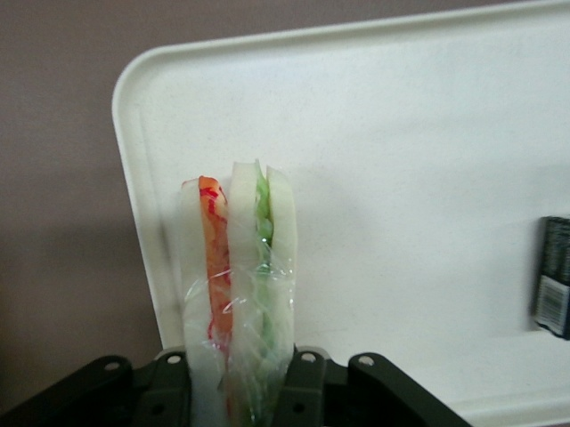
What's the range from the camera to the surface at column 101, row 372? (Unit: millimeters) 108 mm
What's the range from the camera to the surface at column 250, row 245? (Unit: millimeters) 128 mm
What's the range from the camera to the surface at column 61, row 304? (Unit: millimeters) 218 mm
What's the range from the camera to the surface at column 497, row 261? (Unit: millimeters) 223 mm
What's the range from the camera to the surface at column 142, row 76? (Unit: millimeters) 192 mm
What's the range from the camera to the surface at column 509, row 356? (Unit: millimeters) 237 mm
